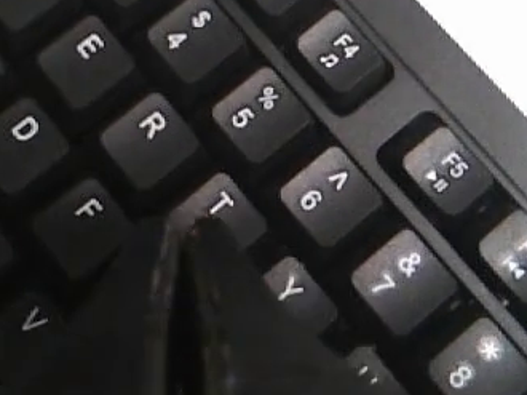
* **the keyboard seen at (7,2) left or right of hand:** left
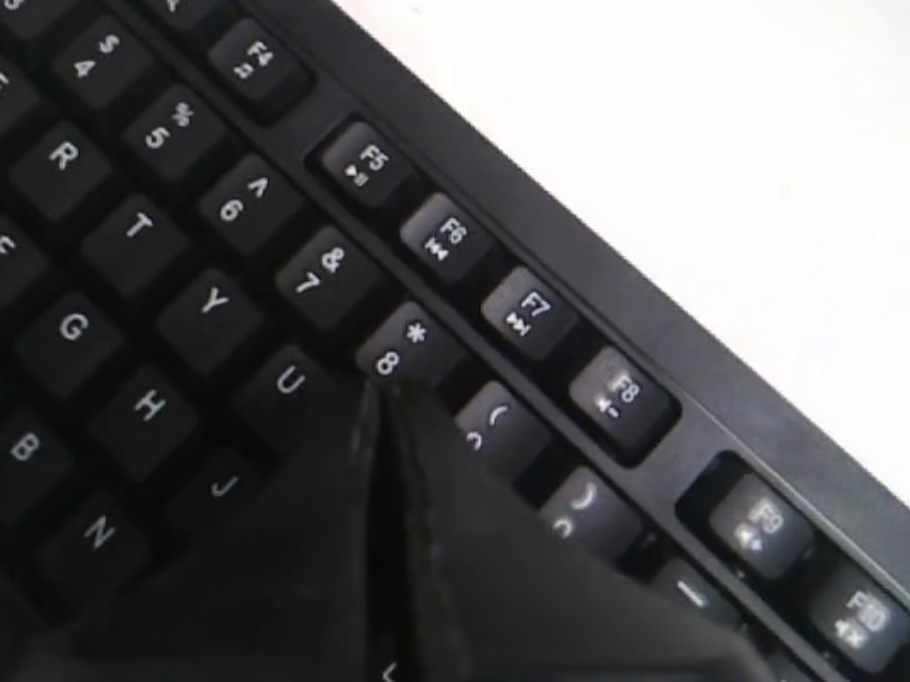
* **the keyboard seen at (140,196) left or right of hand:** left
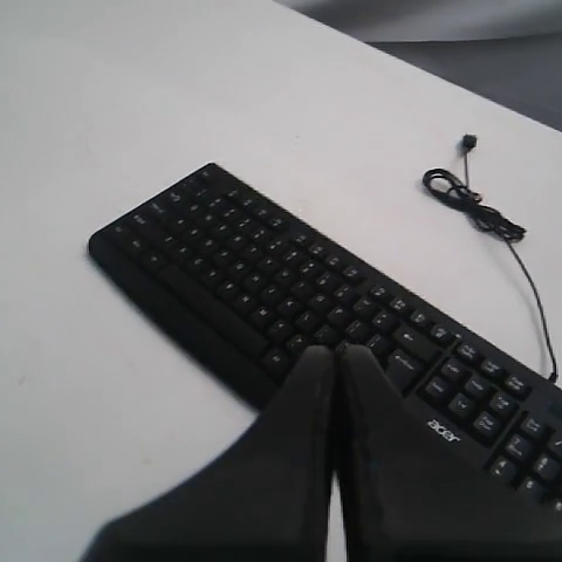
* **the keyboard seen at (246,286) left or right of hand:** left
